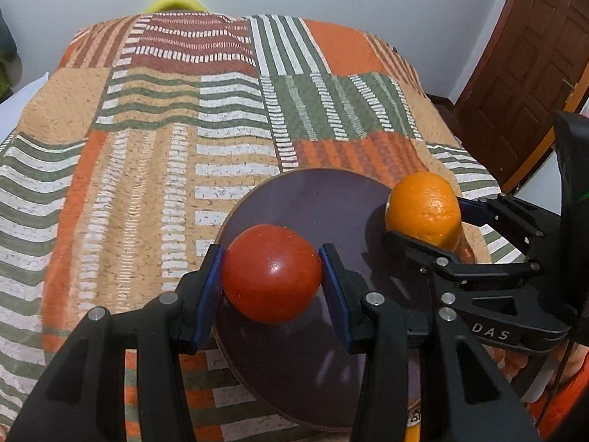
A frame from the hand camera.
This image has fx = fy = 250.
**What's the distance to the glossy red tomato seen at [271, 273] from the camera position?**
Close to 9.4 cm.

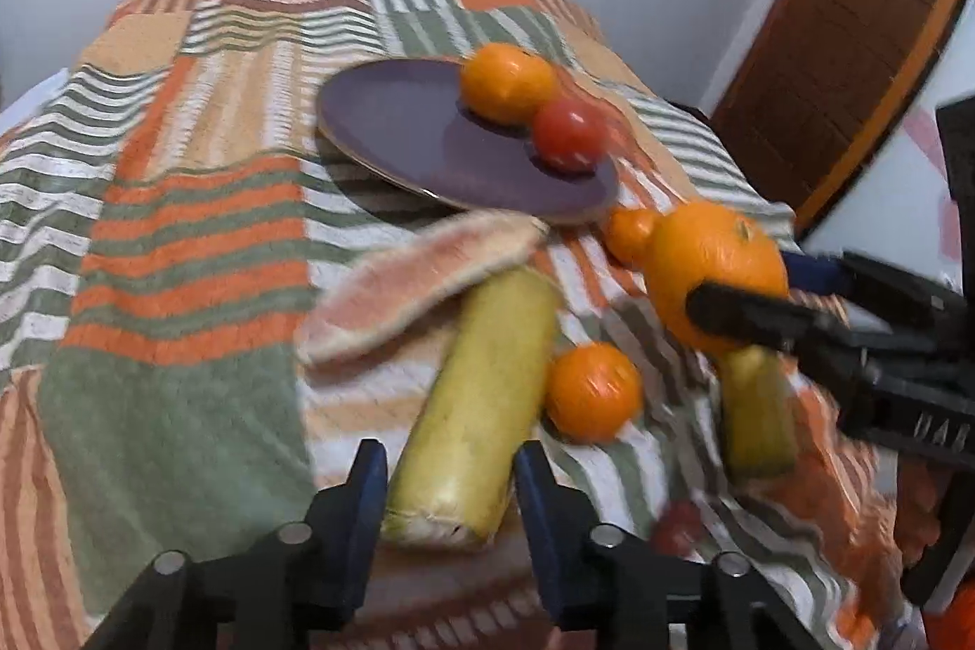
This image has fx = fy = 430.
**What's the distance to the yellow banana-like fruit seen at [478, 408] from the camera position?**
Close to 12.4 cm.

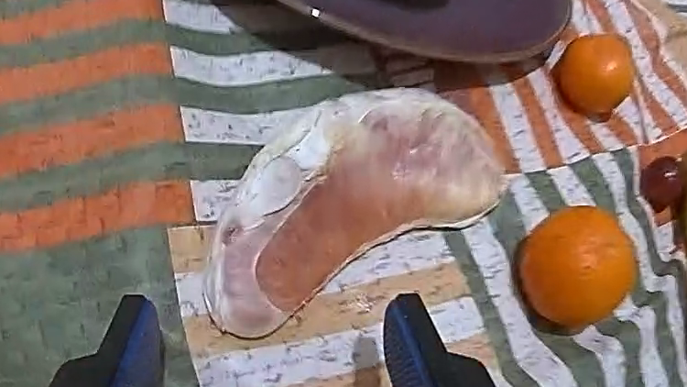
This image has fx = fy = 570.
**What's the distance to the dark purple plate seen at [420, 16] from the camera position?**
Close to 21.3 cm.

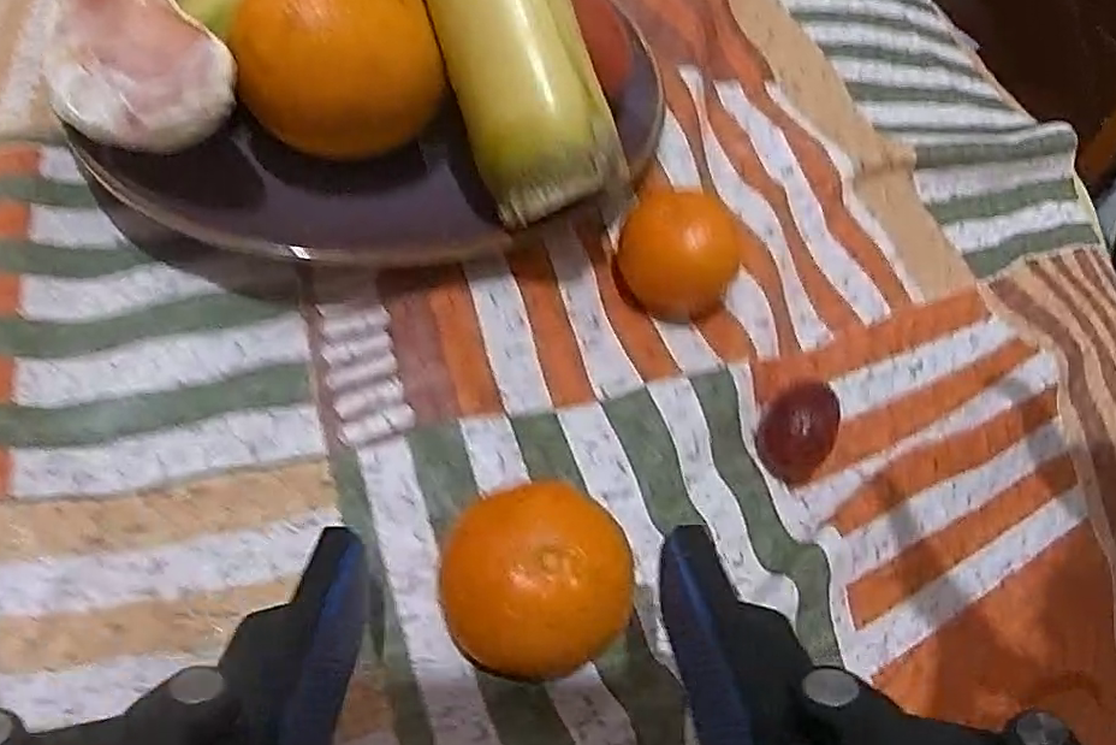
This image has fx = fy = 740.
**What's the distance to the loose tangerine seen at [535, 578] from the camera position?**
Close to 12.3 cm.

